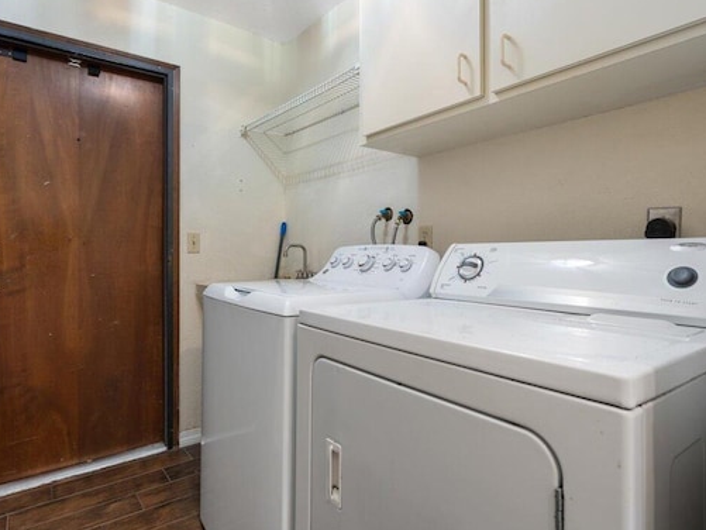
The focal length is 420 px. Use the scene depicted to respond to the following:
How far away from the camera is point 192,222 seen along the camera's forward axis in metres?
2.32

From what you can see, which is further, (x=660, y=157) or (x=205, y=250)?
(x=205, y=250)

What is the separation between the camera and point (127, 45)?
2091 mm

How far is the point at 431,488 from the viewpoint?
2.36 ft

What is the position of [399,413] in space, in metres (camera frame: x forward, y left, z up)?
(0.77, -0.08, -0.27)

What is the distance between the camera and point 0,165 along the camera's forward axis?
180 centimetres

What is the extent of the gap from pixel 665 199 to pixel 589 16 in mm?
536

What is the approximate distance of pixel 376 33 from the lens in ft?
4.88

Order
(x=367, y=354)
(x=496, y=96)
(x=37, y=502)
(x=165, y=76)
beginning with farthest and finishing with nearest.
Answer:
1. (x=165, y=76)
2. (x=37, y=502)
3. (x=496, y=96)
4. (x=367, y=354)

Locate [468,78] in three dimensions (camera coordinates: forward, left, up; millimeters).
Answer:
(1213, -330, 537)

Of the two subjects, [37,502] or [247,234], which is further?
[247,234]

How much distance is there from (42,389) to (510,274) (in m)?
2.15

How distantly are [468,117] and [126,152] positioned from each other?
1763mm

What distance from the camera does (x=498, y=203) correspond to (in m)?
1.58

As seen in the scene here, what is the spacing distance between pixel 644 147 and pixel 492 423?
102cm

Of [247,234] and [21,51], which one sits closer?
[21,51]

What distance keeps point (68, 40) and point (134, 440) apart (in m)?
2.05

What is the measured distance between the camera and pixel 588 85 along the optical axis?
1.10 meters

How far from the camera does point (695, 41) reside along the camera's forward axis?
89 centimetres

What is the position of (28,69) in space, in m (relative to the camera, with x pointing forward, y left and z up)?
(1.86, 1.51, 0.91)

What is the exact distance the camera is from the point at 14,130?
1834 millimetres

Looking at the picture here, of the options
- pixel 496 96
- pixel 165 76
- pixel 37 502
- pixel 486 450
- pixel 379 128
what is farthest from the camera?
pixel 165 76

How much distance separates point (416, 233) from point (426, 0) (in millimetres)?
886
